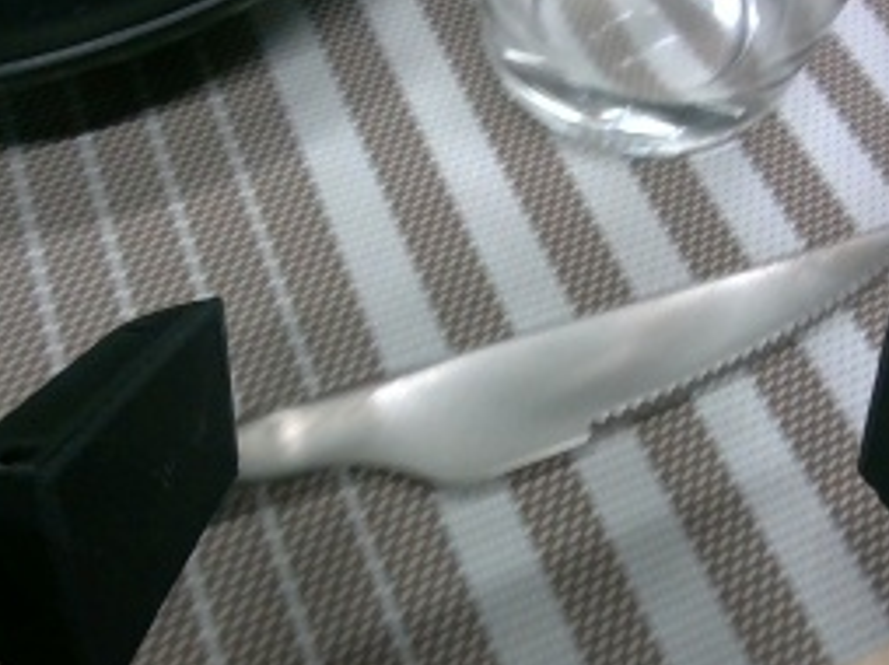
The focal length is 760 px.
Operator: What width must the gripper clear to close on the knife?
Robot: About 1.7 centimeters
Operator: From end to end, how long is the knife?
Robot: About 10.2 centimeters
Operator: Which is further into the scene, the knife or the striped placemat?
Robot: The striped placemat
